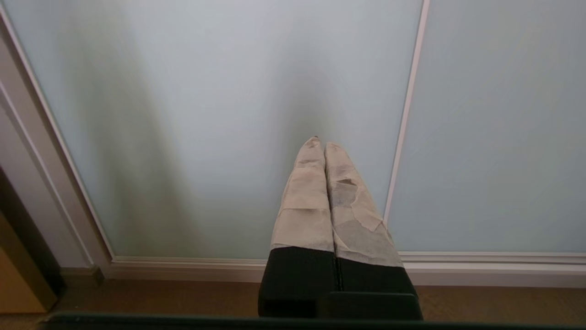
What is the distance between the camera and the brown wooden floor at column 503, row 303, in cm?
~86.8 cm
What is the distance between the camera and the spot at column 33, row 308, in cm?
~86.6 cm
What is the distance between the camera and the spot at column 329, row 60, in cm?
~61.3 cm
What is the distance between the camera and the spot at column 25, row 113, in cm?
~66.5 cm
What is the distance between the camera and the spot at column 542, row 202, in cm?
~75.5 cm
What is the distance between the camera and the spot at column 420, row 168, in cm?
~71.5 cm
